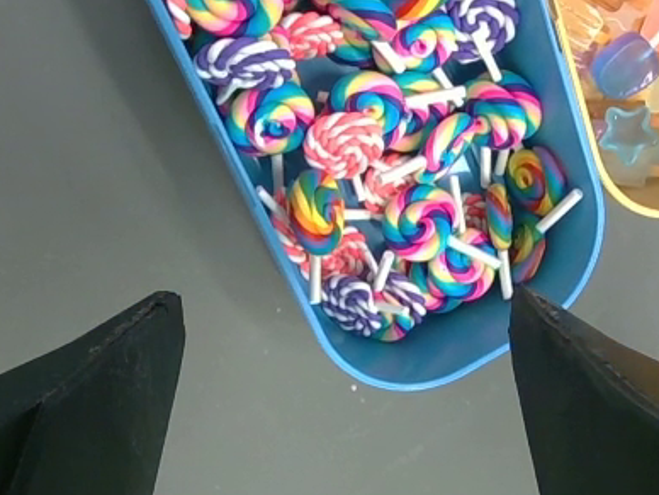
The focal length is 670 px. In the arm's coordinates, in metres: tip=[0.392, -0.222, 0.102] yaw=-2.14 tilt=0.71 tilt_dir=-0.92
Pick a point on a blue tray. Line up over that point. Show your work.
Blue tray: pixel (461, 341)
Going straight down, the gripper lands at: (293, 247)
Gap right in the picture ~ 0.057 m
Gap up in the picture ~ -0.037 m
Picture right, in the arm's axes = (cos(yaw), sin(yaw)) = (cos(-2.14), sin(-2.14)) = (-0.539, -0.842)
Picture up, in the arm's axes = (-sin(yaw), cos(yaw)) = (0.842, -0.539)
Move = gap right * picture right + gap up * picture up = 0.057 * (-0.539, -0.842) + (-0.037) * (0.842, -0.539) = (-0.062, -0.028) m
Target = tip + move = (0.392, -0.222) + (-0.062, -0.028) = (0.330, -0.250) m
Length of the move = sqrt((-0.062)**2 + (-0.028)**2) = 0.068 m
Lined up before moving (within 0.02 m)? 0.068 >= 0.02, so no
